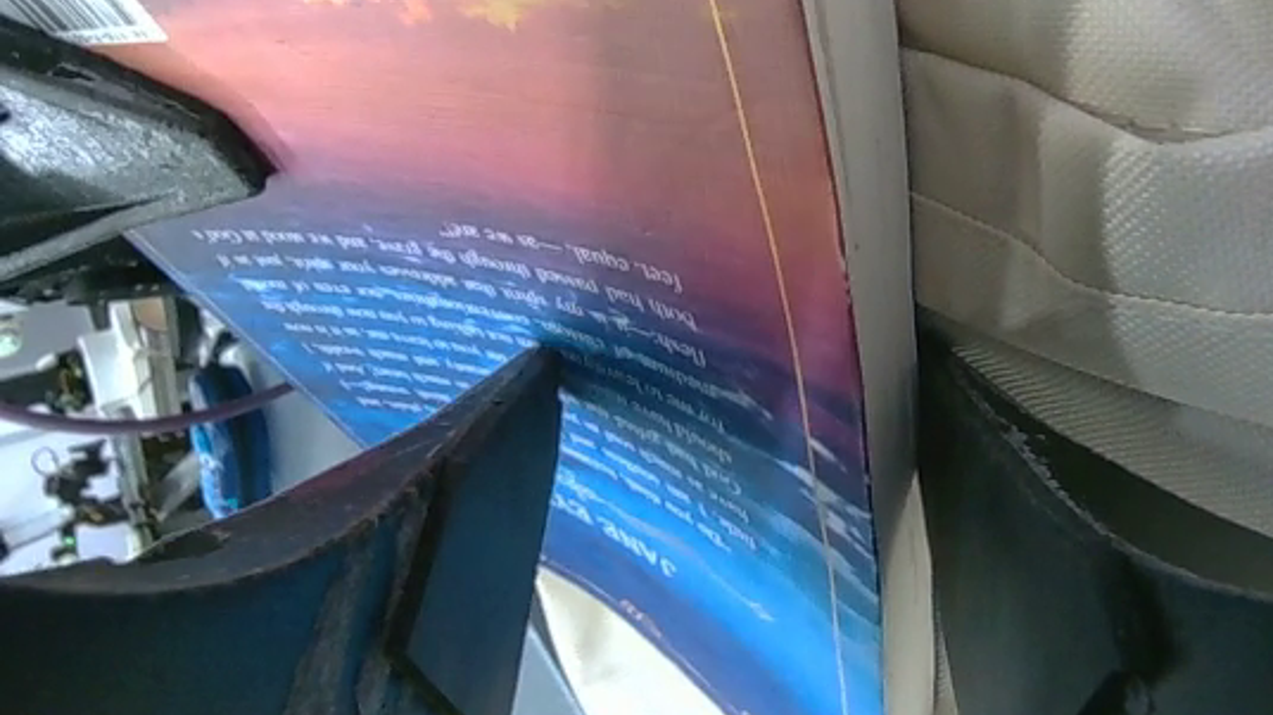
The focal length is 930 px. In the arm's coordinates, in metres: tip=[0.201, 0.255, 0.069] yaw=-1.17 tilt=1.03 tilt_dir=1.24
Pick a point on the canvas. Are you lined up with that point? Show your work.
Canvas: pixel (1188, 20)
Going straight down, the gripper lands at: (736, 366)
Gap right in the image ≈ 0.067 m
Gap up in the image ≈ 0.056 m
Image right, in the arm's axes = (cos(yaw), sin(yaw)) = (cos(-1.17), sin(-1.17)) = (0.390, -0.921)
Image up, in the arm's axes = (-sin(yaw), cos(yaw)) = (0.921, 0.390)
Move = gap right × image right + gap up × image up = 0.067 × (0.390, -0.921) + 0.056 × (0.921, 0.390) = (0.078, -0.040) m
Target = tip + move = (0.201, 0.255) + (0.078, -0.040) = (0.279, 0.215) m
Distance to move = √(0.078² + (-0.040)²) = 0.088 m
Lined up (within 0.02 m)? 0.088 ≥ 0.02, so no
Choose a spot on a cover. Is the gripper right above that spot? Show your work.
Cover: pixel (476, 91)
Going straight down, the gripper lands at: (736, 366)
Gap right in the image ≈ 0.006 m (as if seen from straight overhead; perspective puts the point's pixel left of the landing spot)
Gap up in the image ≈ 0.047 m
Image right, in the arm's axes = (cos(yaw), sin(yaw)) = (cos(-1.17), sin(-1.17)) = (0.390, -0.921)
Image up, in the arm's axes = (-sin(yaw), cos(yaw)) = (0.921, 0.390)
Move = gap right × image right + gap up × image up = 0.006 × (0.390, -0.921) + 0.047 × (0.921, 0.390) = (0.046, 0.013) m
Target = tip + move = (0.201, 0.255) + (0.046, 0.013) = (0.247, 0.268) m
Distance to move = √(0.046² + 0.013²) = 0.048 m
Lined up (within 0.02 m)? 0.048 ≥ 0.02, so no
